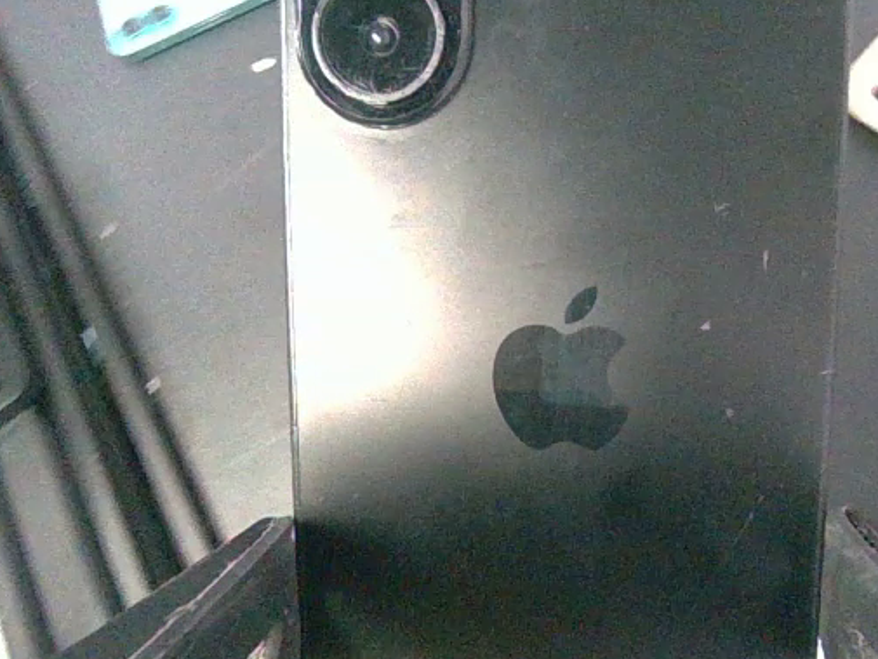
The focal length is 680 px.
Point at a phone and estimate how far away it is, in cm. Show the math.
Position in the image: (565, 108)
Endpoints: (291, 312), (831, 312)
Size in pixels = 831 − 291 = 540 px
Physical size ≈ 6.9 cm
Depth = focal length × physical size / size in pixels = 680 × 6.9 / 540 = 8.7 cm
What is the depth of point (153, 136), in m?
0.347
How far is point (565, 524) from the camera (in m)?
0.090
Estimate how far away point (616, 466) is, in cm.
8.9
